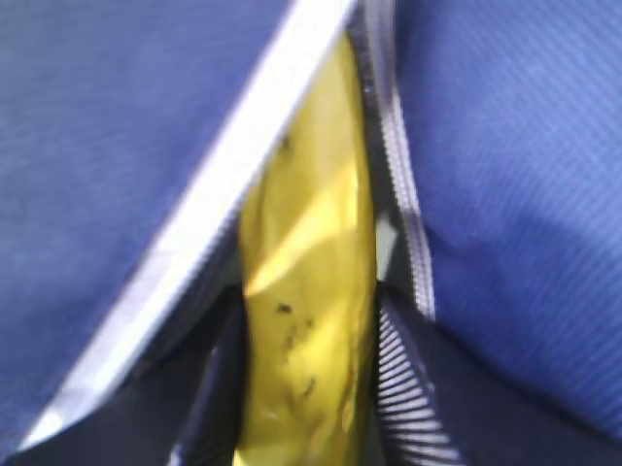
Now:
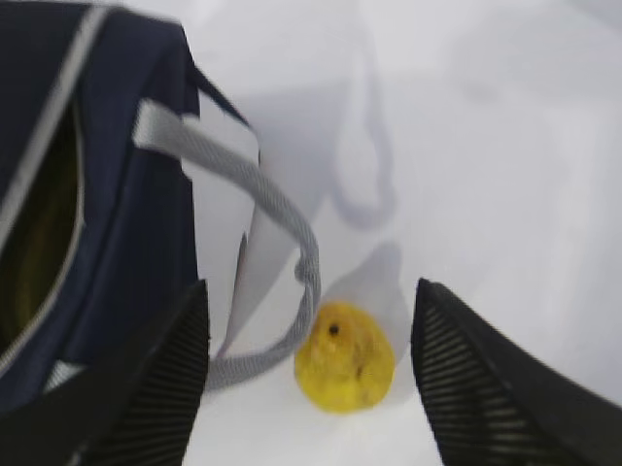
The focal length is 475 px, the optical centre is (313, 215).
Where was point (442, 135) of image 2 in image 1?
out of view
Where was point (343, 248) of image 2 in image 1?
out of view
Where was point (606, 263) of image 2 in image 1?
out of view
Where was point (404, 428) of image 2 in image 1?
out of view
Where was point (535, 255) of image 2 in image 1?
out of view
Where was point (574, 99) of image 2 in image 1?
out of view
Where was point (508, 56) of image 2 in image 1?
out of view
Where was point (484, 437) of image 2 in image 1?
on the gripper
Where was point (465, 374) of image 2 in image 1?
on the gripper
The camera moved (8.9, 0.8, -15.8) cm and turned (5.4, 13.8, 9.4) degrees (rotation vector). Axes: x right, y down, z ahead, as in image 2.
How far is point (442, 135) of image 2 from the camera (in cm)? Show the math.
In image 1: out of view, so can't triangulate
Depth ≈ 42.3 cm
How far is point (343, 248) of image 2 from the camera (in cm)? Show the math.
In image 1: out of view, so can't triangulate
Depth ≈ 40.2 cm
